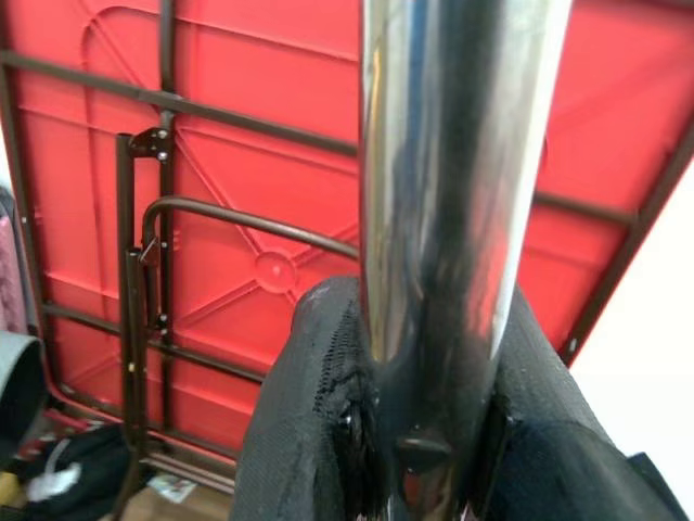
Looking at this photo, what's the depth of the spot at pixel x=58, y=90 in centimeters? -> 60
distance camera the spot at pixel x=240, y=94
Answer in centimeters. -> 55
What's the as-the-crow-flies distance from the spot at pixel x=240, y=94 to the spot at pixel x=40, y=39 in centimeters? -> 28
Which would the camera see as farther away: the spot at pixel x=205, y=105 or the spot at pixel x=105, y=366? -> spot at pixel x=105, y=366
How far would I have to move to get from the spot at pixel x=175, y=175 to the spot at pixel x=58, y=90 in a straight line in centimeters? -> 20
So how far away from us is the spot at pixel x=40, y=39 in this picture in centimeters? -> 58
